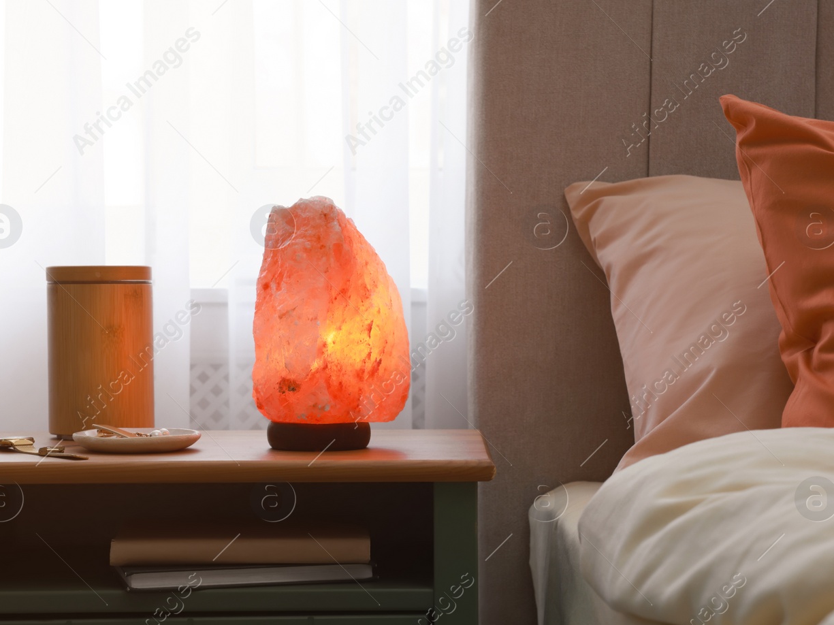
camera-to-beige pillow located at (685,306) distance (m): 0.976
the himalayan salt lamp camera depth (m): 0.918
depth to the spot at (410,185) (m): 1.264
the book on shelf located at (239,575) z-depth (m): 0.903
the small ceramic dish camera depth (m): 0.916
